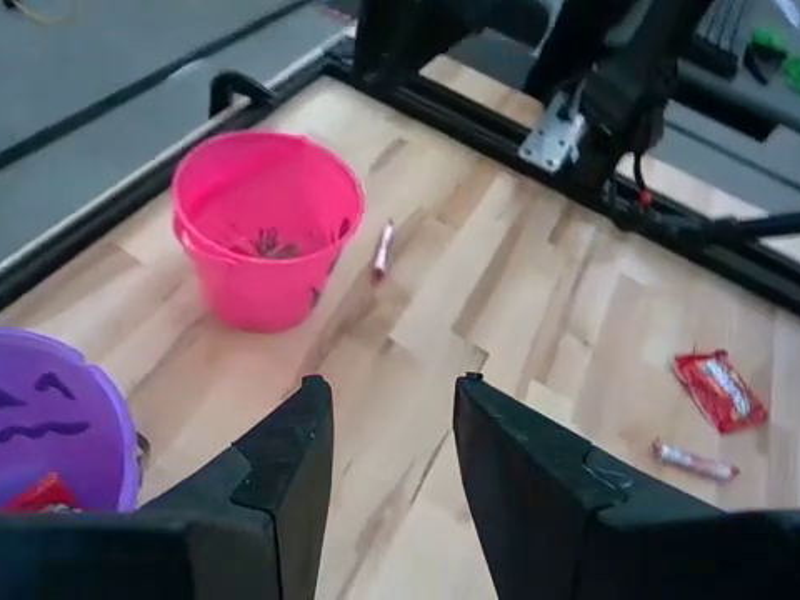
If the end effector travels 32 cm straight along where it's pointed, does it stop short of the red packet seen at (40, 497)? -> Nope.
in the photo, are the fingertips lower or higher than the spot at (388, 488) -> Higher.
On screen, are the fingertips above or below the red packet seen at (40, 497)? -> Above.
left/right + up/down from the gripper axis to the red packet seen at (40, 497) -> Left: 21.1 cm, then down: 18.3 cm.
